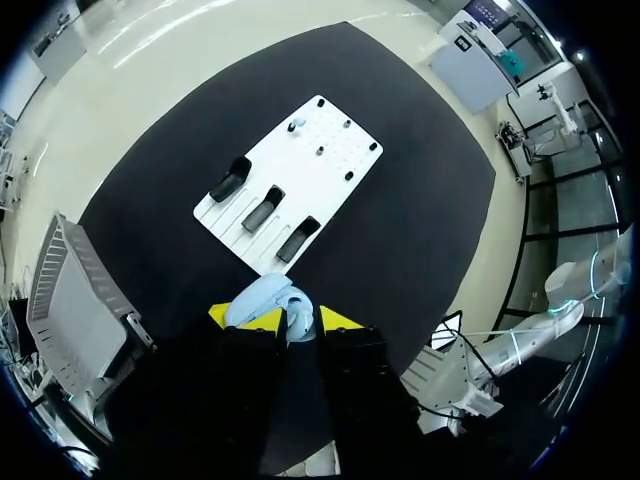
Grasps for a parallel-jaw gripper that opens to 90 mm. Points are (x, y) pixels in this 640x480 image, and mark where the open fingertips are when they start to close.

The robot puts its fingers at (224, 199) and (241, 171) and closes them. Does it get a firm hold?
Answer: No

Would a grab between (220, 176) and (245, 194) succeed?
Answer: Yes

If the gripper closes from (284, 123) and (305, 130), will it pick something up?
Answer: Yes

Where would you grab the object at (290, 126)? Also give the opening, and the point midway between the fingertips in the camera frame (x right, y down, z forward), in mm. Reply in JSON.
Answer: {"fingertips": [[281, 123], [308, 130]], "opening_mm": 46, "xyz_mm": [-21, -172, 312]}

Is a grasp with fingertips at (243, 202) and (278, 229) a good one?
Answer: Yes

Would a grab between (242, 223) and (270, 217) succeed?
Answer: No

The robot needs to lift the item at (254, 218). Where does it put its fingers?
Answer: [[251, 202], [275, 222]]

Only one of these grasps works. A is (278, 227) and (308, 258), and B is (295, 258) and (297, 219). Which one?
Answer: A

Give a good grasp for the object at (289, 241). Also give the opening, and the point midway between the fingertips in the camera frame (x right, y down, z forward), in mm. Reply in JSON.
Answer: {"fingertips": [[283, 230], [306, 250]], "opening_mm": 42, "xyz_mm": [-18, 10, 290]}

